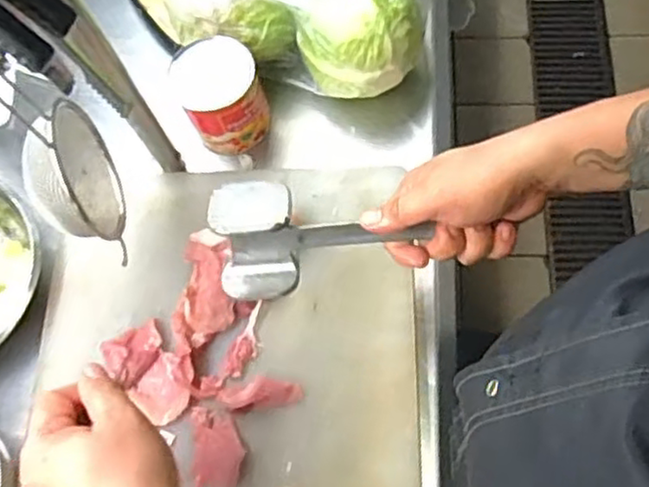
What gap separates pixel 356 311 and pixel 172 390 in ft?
0.598

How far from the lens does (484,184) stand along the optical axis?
0.488 metres

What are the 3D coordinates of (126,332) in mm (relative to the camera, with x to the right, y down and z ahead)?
(-180, 82, 657)

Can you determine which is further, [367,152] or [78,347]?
[367,152]

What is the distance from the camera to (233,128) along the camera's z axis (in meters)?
0.687

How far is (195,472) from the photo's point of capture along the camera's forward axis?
2.008 feet

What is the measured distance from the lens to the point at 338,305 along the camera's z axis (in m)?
0.657

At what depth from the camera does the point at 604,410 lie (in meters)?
0.276

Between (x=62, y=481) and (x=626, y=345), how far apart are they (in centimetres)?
32.7

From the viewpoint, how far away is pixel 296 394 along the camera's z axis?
624 millimetres

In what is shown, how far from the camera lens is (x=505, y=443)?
1.070 ft

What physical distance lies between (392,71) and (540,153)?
0.235m

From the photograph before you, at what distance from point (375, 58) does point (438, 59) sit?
6.16 inches

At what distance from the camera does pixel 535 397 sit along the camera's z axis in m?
0.314

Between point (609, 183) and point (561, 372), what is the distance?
9.35 inches

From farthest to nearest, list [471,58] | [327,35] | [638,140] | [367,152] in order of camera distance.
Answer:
1. [471,58]
2. [367,152]
3. [327,35]
4. [638,140]

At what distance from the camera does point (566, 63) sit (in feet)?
5.971

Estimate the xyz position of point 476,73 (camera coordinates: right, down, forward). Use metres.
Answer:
(0.405, -0.449, 1.786)

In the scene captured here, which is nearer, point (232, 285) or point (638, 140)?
point (638, 140)

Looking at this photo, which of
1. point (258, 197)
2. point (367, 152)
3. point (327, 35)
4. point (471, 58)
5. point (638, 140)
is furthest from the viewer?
point (471, 58)

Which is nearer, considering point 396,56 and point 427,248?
point 427,248

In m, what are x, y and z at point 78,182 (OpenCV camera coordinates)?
(-0.214, -0.055, 0.626)

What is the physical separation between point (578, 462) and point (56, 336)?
1.756 ft
